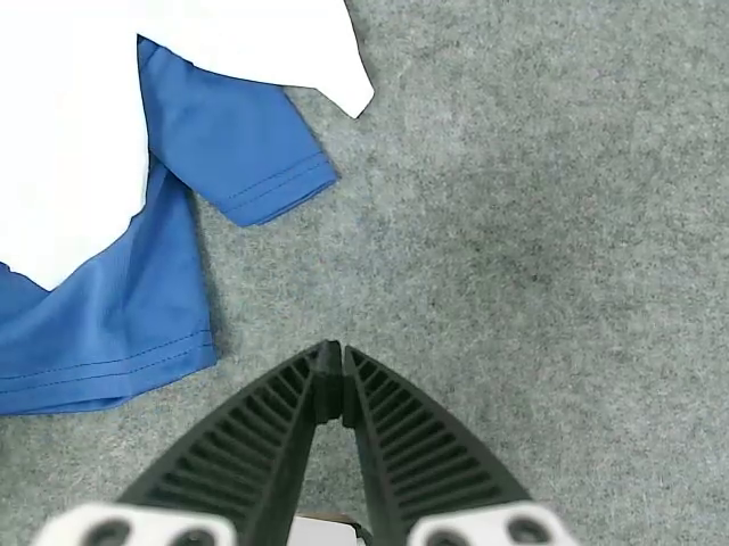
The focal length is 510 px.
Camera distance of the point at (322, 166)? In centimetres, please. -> approx. 26.6 cm
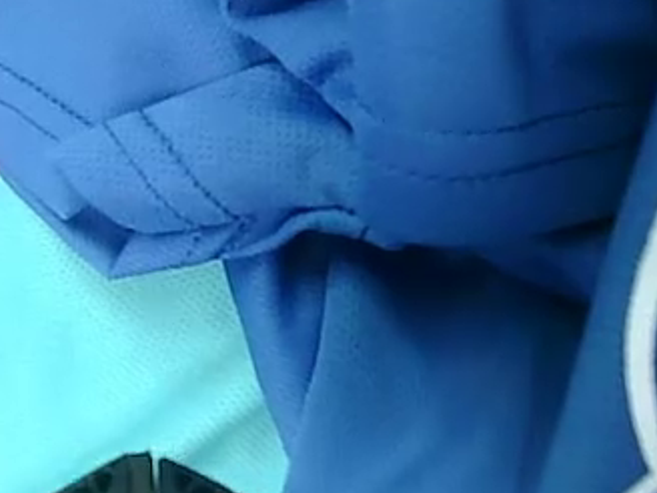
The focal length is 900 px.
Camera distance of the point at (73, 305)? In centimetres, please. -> approx. 18.5 cm
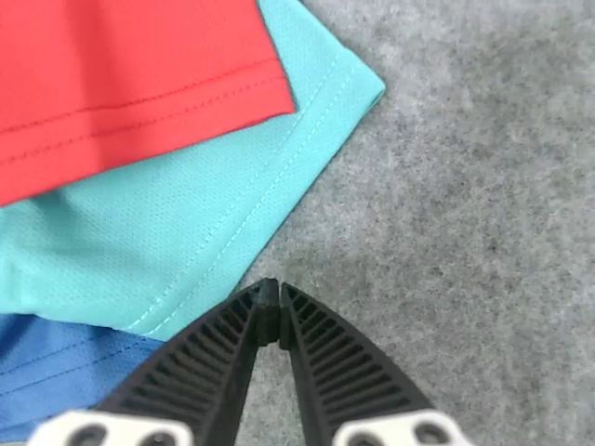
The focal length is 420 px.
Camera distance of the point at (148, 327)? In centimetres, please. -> approx. 13.1 cm
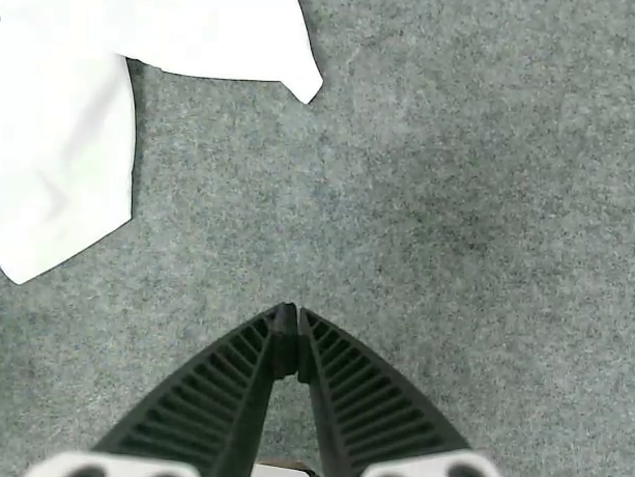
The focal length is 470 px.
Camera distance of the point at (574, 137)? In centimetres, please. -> approx. 28.5 cm
